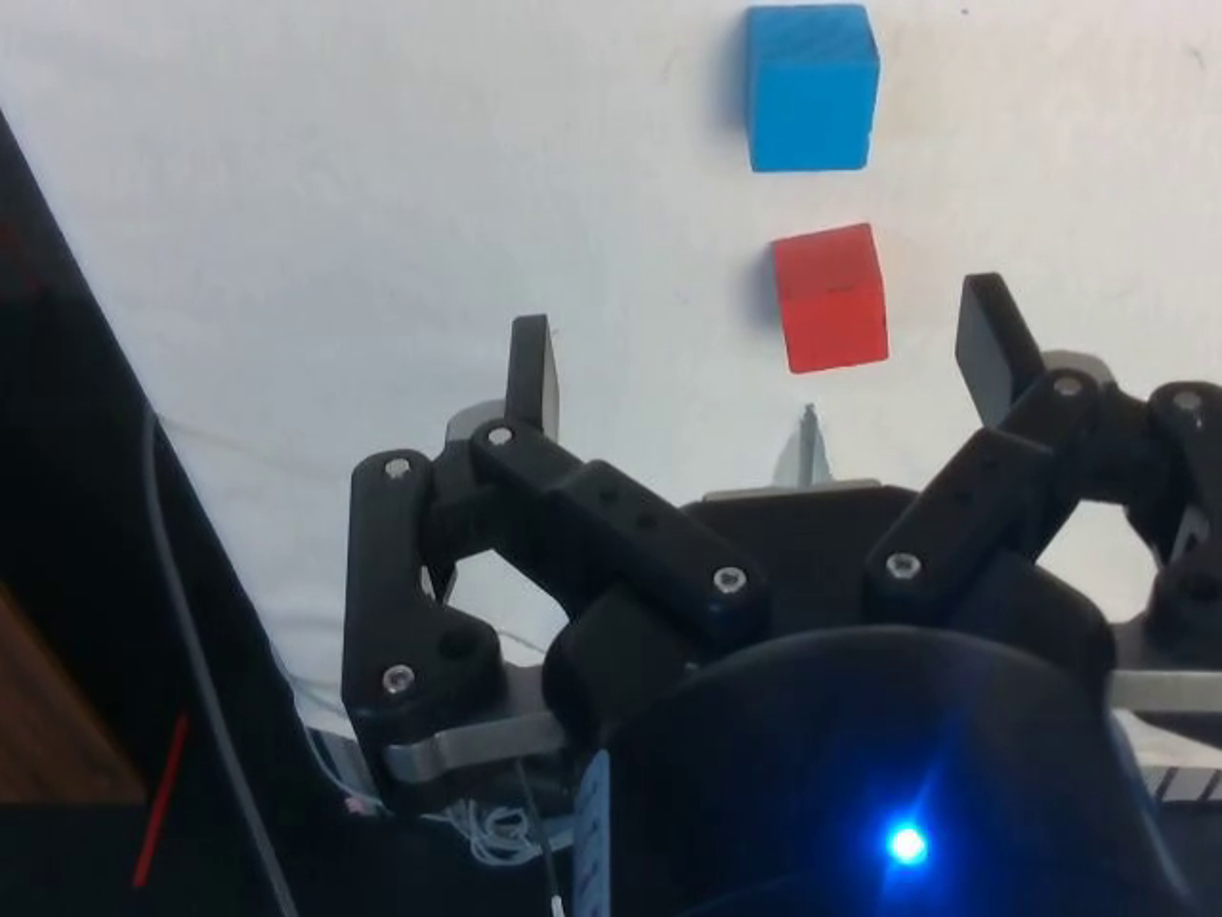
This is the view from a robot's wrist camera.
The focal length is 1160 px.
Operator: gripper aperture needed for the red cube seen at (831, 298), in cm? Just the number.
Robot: 4.7
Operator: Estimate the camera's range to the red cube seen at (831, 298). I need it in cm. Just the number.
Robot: 54.8
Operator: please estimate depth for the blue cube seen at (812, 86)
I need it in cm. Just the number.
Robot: 46.9
